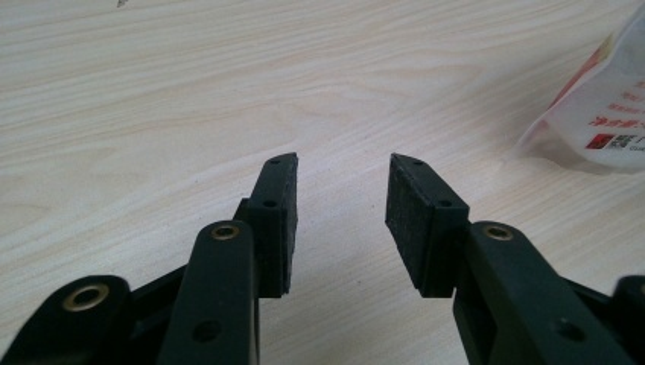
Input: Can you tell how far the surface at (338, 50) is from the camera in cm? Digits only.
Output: 20.0
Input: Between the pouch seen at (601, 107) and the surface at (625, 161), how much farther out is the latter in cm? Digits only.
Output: 2.8
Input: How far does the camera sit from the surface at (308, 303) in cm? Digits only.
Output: 12.7
